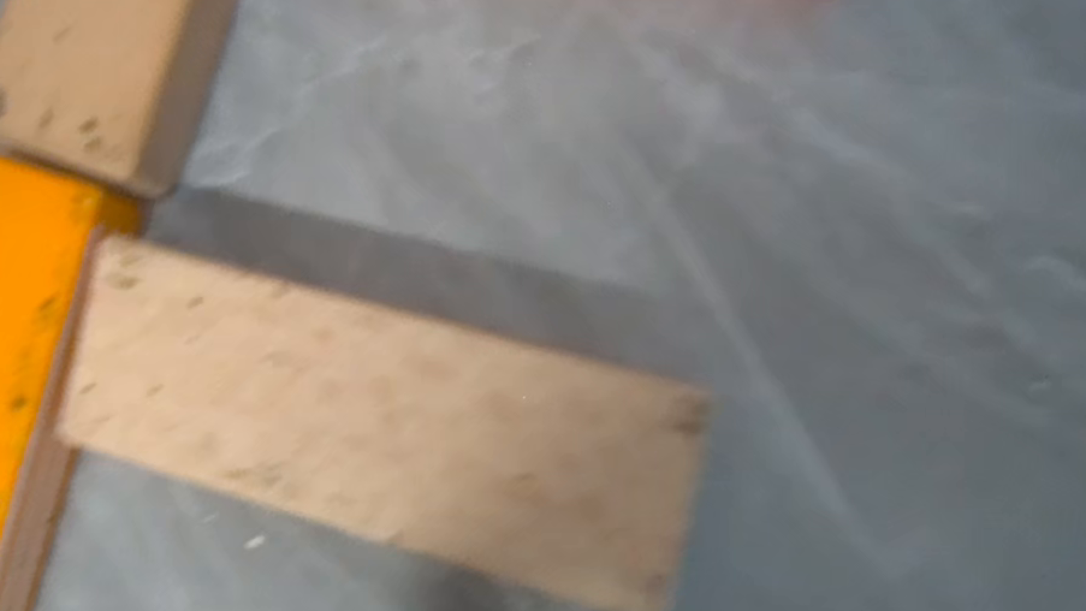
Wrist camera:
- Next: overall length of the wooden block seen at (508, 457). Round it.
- about 3 inches
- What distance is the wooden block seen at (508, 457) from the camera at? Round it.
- about 4 inches
